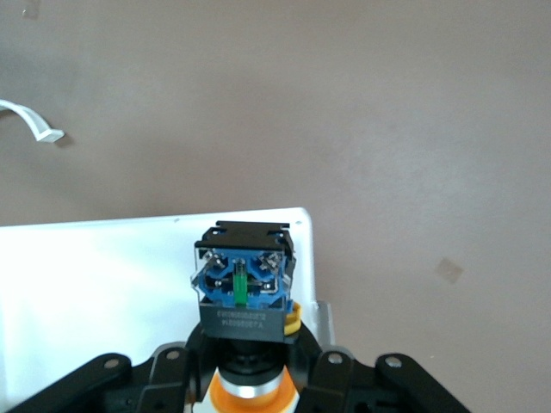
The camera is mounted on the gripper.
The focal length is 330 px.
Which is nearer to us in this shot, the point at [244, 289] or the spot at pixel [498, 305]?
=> The point at [244, 289].
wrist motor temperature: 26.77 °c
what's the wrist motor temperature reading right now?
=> the wrist motor is reading 26.77 °c.
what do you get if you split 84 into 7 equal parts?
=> each part would be 12.
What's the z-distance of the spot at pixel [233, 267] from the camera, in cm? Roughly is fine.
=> Approximately 12 centimetres.
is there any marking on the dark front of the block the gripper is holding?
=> yes, there's small printed lettering on it, though it's too blurry to read clearly.
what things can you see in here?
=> black gripper fingers, a black and blue block with a green part, an orange and silver round piece, a white panel, a curved white strip, a brownish surface
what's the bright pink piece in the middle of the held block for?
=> that middle piece is green, not pink, and its use isn't clear
